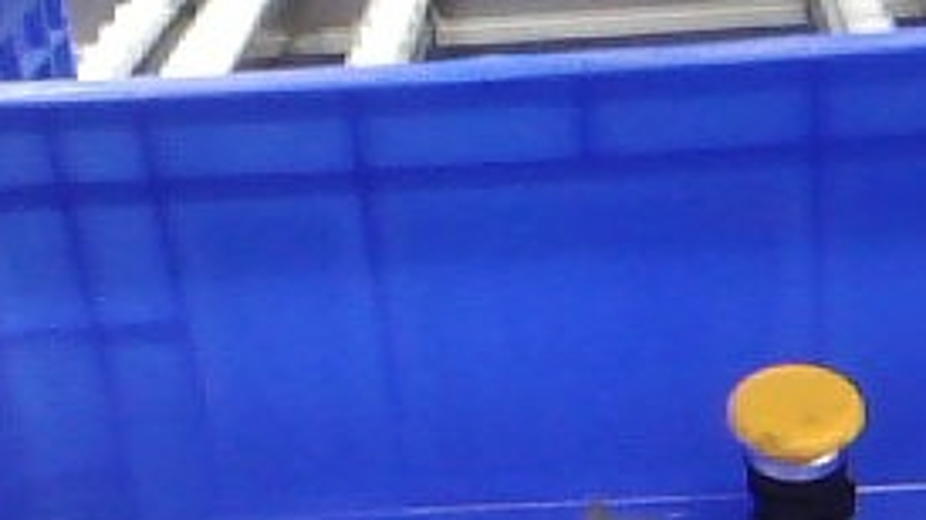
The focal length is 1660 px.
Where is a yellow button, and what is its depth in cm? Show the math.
Position in the image: (792, 413)
Opposite edges: (731, 413), (863, 413)
Apparent size = 863 - 731 = 132 px
True size ~ 3.6 cm
Distance = focal length * true size / apparent size = 1660 * 3.6 / 132 = 45.3 cm
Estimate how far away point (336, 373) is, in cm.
54.1
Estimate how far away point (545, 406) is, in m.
0.544
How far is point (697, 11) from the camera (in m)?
1.173
